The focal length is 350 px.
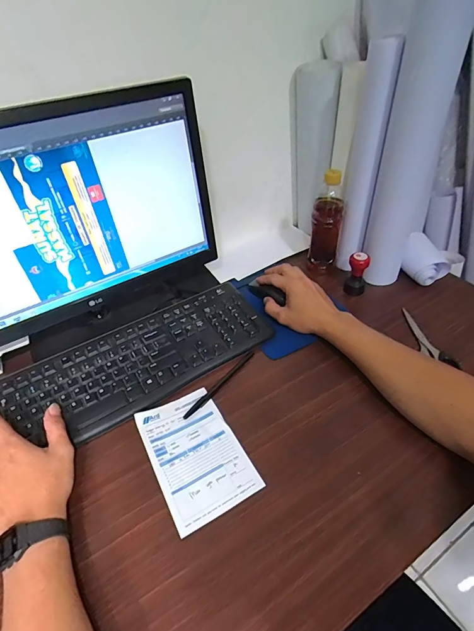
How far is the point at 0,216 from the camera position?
0.424m

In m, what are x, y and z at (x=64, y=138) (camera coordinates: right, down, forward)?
(-0.205, -0.211, 0.418)

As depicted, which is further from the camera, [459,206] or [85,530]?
[459,206]

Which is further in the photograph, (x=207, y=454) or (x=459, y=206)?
(x=459, y=206)

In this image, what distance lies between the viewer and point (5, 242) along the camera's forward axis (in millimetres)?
440

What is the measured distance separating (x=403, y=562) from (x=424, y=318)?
1.425 ft

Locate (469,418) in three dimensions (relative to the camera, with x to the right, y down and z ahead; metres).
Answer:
(0.254, 0.113, 0.385)

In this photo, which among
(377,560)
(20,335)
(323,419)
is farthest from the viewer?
(20,335)

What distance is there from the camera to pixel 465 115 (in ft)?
2.361

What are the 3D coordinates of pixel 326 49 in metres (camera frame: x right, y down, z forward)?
(0.157, -0.465, 0.614)

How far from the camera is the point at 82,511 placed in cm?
39.6

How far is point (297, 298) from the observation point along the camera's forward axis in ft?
1.856

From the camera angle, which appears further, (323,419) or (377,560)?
(323,419)

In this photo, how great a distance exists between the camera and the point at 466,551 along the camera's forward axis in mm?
978

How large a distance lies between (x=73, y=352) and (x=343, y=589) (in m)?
0.457

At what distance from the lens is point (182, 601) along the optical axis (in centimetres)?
33.3

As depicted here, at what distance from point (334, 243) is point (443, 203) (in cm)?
31.7

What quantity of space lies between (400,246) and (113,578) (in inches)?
25.67

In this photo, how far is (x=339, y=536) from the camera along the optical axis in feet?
1.205

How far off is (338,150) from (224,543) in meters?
0.633

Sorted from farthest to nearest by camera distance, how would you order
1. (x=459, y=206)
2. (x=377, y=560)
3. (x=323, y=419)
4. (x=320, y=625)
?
(x=459, y=206) → (x=323, y=419) → (x=377, y=560) → (x=320, y=625)

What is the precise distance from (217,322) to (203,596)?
355 mm

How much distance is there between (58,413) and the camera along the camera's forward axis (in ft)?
1.442
